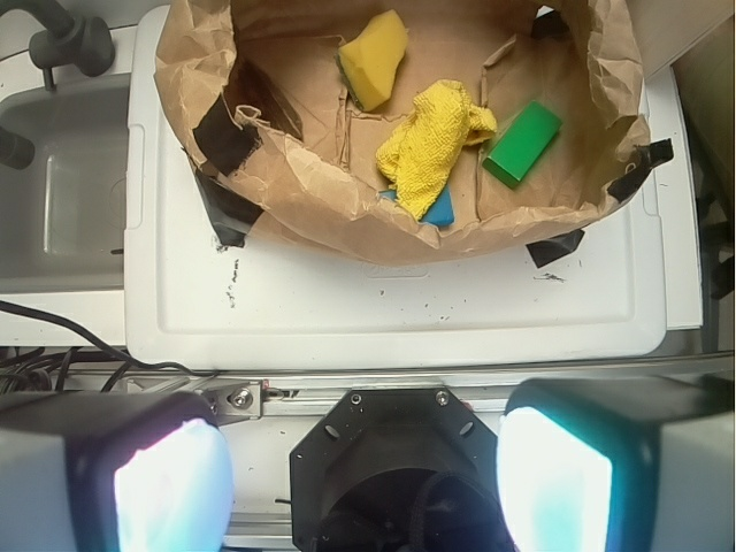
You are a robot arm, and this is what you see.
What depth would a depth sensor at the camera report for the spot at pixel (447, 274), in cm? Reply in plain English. The spot at pixel (447, 274) lies at roughly 27.8 cm from the camera.
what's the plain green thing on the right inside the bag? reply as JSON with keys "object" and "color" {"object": "rectangular block", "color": "green"}
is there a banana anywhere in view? No, no banana
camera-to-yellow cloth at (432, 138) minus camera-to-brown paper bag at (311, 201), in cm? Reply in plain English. Depth-wise, the yellow cloth at (432, 138) exceeds the brown paper bag at (311, 201) by 7.4 cm.
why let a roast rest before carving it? Resting lets the juices settle back into the meat so less runs out when you cut it.
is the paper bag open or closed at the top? Open
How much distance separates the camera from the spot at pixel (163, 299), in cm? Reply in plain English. The depth of the spot at pixel (163, 299) is 28.0 cm.
